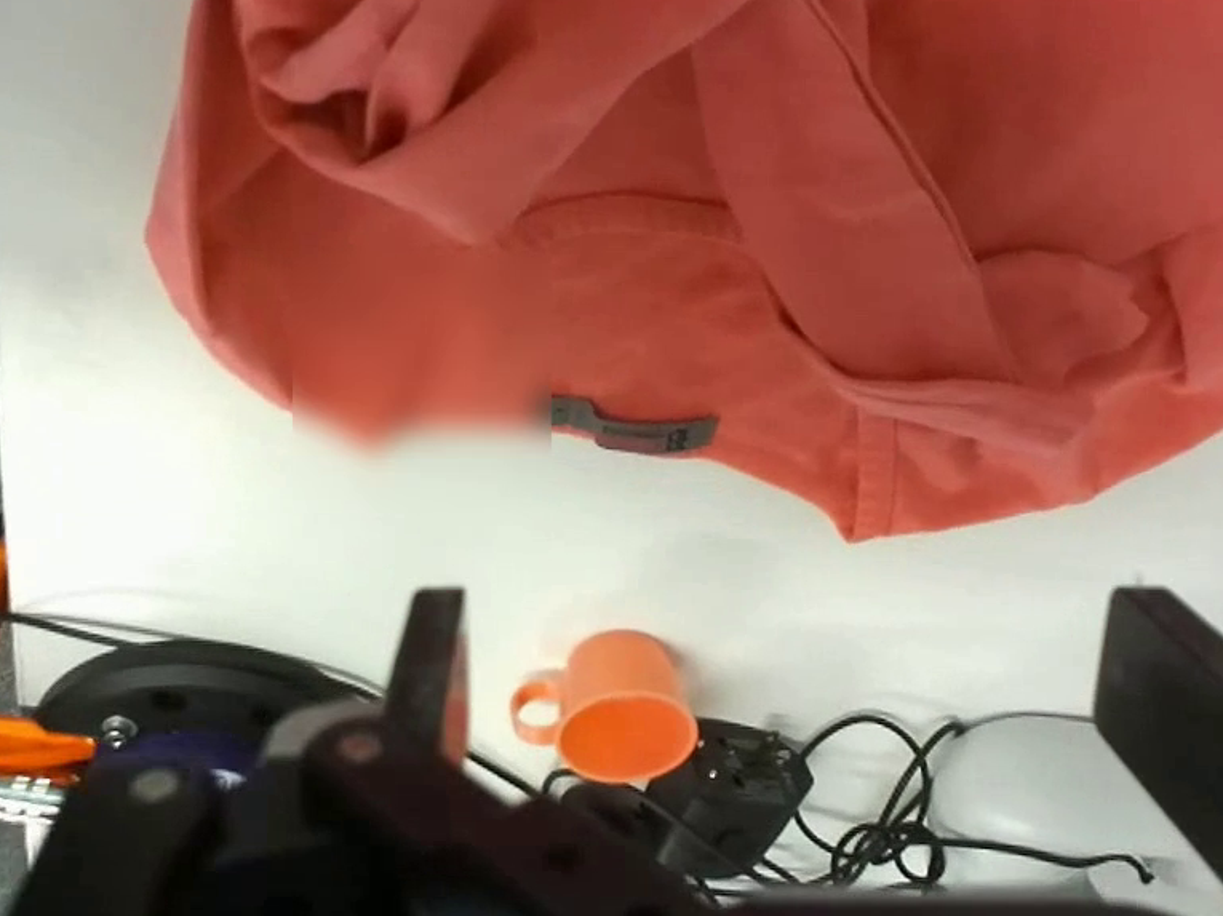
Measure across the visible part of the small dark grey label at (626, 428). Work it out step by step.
Actual size ≈ 5.9 cm
Edges: (548, 417), (709, 441)
Apparent size = sqrt((709 - 548)^2 + (441 - 417)^2) = 163 px
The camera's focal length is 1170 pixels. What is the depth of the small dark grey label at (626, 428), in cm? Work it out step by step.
Distance = focal length * actual size / apparent size = 1170 * 5.9 / 163 = 42.3 cm
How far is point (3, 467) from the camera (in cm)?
43.6
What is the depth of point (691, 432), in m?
0.423
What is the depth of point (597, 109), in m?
0.285
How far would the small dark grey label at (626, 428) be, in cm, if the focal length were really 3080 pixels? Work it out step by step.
Distance = focal length * actual size / apparent size = 3080 * 5.9 / 163 = 111.5 cm
